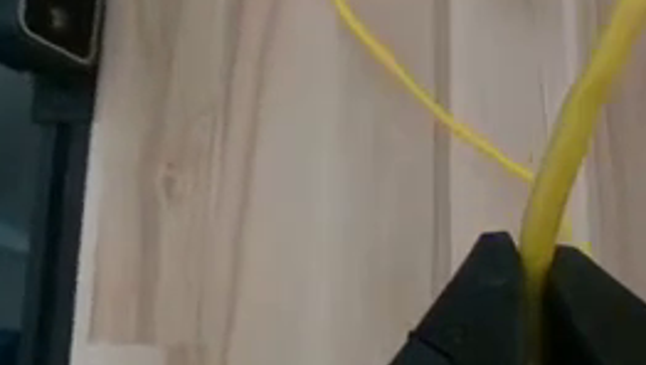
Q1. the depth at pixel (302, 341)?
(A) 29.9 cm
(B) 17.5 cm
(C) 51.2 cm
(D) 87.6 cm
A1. A

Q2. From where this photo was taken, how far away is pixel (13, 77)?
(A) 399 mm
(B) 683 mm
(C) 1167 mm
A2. C

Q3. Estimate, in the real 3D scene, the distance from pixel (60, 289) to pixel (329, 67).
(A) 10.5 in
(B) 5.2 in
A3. B

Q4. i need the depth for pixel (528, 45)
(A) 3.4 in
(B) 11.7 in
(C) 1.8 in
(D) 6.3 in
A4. B

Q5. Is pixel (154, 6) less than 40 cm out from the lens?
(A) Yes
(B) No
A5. A

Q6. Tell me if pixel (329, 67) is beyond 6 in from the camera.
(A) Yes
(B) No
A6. A

